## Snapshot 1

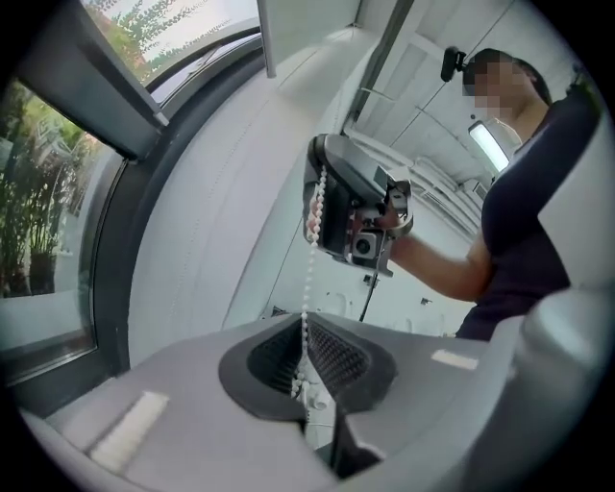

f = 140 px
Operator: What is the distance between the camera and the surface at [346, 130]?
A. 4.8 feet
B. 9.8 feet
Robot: A.
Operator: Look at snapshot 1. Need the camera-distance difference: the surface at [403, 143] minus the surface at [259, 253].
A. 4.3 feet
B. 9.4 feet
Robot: A.
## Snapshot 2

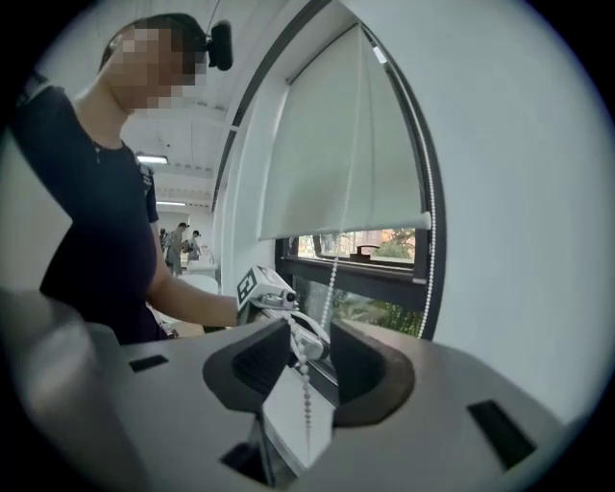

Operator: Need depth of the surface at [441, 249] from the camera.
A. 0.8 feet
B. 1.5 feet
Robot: A.
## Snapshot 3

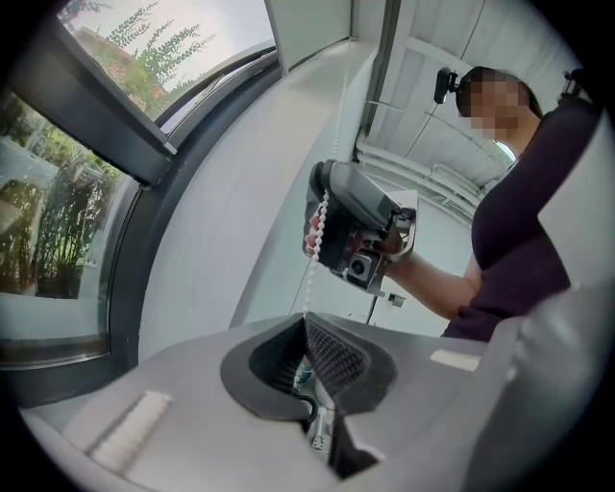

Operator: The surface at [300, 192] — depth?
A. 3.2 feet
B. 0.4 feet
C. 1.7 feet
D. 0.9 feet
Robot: D.
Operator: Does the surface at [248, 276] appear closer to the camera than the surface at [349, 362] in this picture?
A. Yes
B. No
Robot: B.
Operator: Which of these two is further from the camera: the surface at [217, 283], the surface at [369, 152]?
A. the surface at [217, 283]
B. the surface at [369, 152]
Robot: B.
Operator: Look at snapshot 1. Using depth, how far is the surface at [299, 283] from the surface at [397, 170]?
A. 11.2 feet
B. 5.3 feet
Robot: B.
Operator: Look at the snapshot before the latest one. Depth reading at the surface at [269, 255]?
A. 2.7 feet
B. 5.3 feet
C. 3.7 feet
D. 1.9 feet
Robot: A.
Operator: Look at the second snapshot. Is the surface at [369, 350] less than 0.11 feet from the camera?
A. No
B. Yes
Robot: A.
